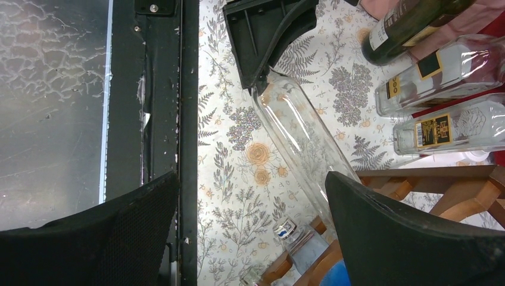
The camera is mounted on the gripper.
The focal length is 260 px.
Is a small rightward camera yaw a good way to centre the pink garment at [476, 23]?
yes
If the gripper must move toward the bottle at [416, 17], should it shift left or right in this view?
right
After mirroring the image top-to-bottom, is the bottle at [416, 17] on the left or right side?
right
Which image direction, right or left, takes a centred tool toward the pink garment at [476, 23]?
right
